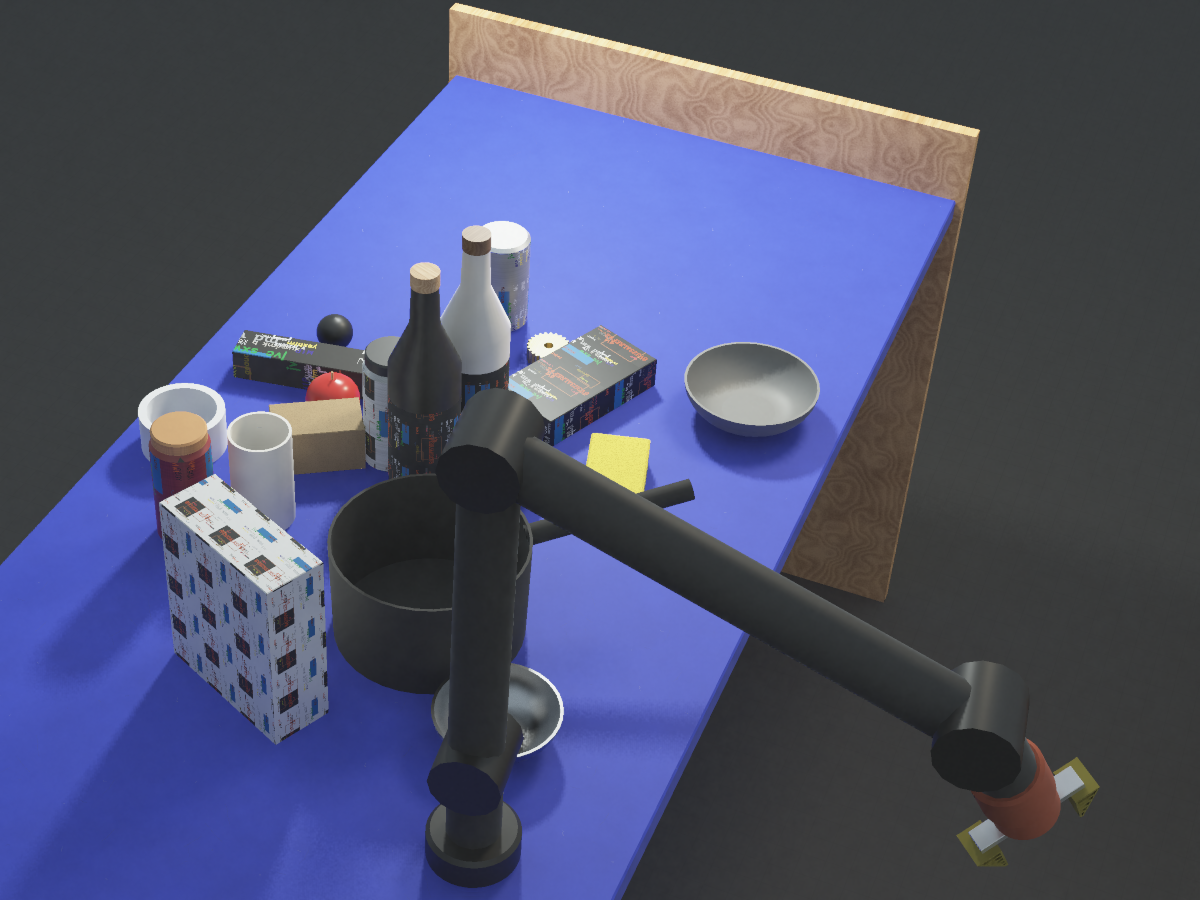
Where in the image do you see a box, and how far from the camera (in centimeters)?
[325, 434], 224.9 centimeters

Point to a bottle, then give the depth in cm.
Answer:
(422, 382), 210.7 cm

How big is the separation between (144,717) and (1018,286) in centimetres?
236.6

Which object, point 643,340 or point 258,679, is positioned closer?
point 258,679

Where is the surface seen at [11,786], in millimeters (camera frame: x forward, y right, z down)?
(1918, -540, 309)

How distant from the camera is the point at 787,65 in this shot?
4.541 meters

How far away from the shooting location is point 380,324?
249.7cm

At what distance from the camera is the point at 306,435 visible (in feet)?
7.364

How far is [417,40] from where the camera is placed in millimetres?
4531

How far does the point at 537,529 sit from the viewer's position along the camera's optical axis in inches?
81.09

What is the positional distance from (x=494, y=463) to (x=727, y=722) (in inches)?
61.35

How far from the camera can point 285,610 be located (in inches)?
74.04

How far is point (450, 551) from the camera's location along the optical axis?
85.55 inches

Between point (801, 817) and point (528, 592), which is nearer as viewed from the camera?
point (528, 592)

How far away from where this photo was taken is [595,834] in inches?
75.35

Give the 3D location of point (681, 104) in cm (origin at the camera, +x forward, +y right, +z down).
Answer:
(285.3, 11.1, -47.1)

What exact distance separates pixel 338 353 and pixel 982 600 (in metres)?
1.301

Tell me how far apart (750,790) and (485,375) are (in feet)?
3.237
